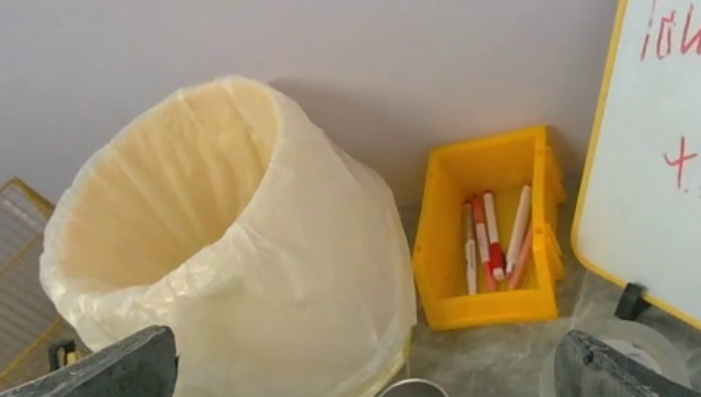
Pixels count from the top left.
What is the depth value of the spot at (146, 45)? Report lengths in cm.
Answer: 66.4
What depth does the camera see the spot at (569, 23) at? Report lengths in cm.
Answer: 53.7
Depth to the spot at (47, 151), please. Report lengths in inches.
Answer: 33.0
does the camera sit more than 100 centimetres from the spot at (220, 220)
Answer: No.
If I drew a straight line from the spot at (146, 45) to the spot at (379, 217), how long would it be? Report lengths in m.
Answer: 0.296
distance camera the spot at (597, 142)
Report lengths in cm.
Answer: 52.5
